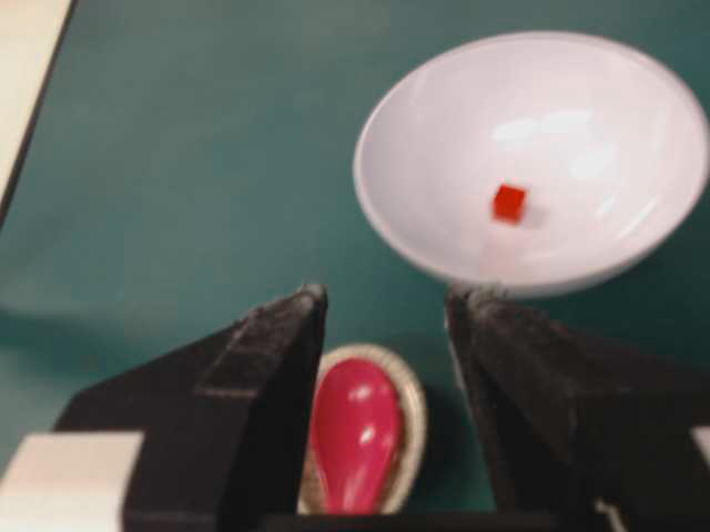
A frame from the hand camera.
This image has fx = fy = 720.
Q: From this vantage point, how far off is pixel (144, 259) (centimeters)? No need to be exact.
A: 40 cm.
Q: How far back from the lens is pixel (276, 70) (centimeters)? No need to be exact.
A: 48 cm.
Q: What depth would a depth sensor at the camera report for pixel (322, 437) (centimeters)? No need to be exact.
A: 30 cm.
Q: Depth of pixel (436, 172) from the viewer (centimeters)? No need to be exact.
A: 36 cm.
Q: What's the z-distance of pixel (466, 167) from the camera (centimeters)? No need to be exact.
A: 37 cm.
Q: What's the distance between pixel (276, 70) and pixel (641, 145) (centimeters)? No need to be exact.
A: 25 cm.
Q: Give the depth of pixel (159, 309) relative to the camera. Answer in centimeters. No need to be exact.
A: 38 cm.
